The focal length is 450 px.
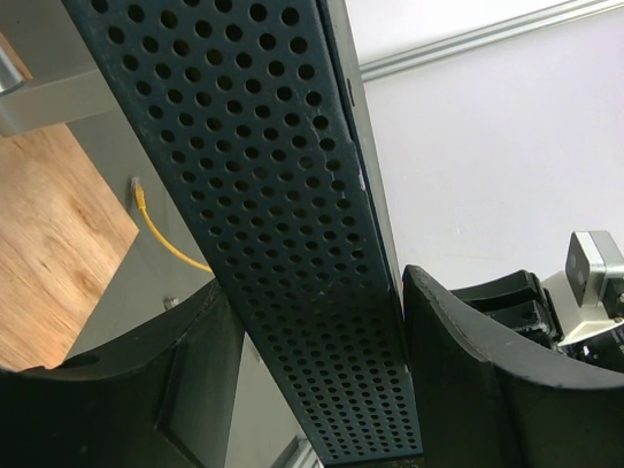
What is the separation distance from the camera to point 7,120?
316mm

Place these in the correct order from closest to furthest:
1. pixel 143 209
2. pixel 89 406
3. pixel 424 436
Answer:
pixel 89 406
pixel 424 436
pixel 143 209

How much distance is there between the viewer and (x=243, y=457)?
66.8 cm

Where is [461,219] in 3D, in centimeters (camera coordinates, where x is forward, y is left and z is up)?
(89.7, -30.1, 3.0)

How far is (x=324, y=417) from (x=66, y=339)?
12.69 inches

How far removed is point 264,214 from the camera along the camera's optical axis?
0.331 ft

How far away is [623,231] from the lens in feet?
2.693

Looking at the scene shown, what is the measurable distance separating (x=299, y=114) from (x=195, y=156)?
0.024 m

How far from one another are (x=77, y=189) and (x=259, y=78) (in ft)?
1.395

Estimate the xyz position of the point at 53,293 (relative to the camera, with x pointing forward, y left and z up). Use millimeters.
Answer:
(391, 223, -51)

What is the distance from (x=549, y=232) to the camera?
2.802ft

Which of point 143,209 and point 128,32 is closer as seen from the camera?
point 128,32

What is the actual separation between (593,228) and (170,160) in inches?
36.68

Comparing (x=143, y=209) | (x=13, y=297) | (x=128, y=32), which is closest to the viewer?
(x=128, y=32)

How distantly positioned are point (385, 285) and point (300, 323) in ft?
0.088

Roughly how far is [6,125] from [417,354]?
1.094 feet

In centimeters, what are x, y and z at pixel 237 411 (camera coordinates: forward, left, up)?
(67.8, 11.1, -26.3)

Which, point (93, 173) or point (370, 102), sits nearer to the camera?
point (93, 173)

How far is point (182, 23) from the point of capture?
0.076 m

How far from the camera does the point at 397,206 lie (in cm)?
93.1

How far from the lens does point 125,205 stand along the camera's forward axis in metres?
0.527

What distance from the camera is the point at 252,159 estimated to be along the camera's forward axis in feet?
0.304

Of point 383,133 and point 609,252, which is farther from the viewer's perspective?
point 383,133
